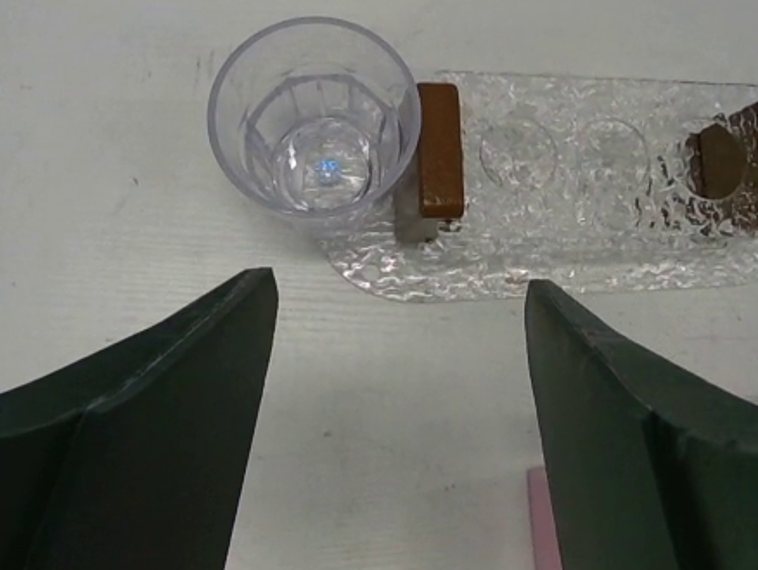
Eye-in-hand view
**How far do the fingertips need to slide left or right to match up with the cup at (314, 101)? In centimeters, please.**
5.0 left

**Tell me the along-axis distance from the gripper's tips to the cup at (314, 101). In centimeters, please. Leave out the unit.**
17.2

